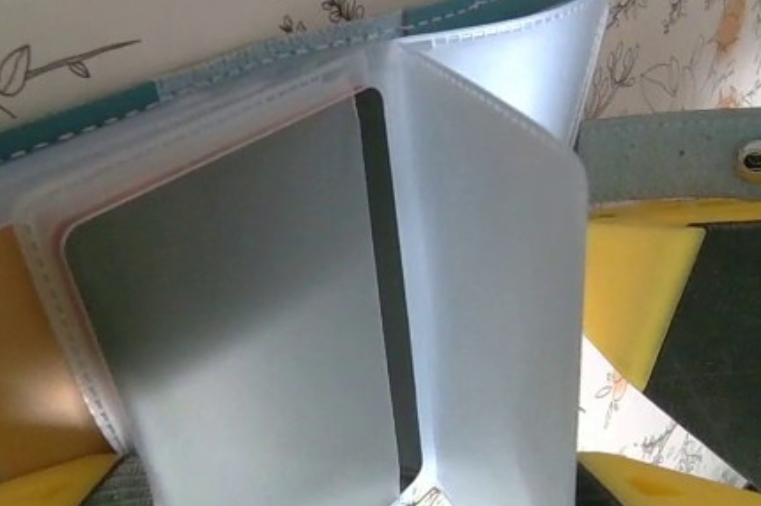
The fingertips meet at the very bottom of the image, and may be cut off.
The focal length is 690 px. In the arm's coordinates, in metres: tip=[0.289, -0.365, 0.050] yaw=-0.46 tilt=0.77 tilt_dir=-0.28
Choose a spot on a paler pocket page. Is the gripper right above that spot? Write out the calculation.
Paler pocket page: pixel (278, 271)
Where the gripper would land: (255, 420)
Offset right in the picture ≈ 0.005 m
Offset up in the picture ≈ 0.023 m
Picture right, in the arm's axes = (cos(yaw), sin(yaw)) = (cos(-0.46), sin(-0.46)) = (0.896, -0.444)
Picture up, in the arm's axes = (-sin(yaw), cos(yaw)) = (0.444, 0.896)
Move = offset right × picture right + offset up × picture up = 0.005 × (0.896, -0.444) + 0.023 × (0.444, 0.896) = (0.015, 0.018) m
Target = tip + move = (0.289, -0.365) + (0.015, 0.018) = (0.304, -0.347) m
Distance to move = √(0.015² + 0.018²) = 0.023 m
Lined up (within 0.02 m)? 0.023 ≥ 0.02, so no
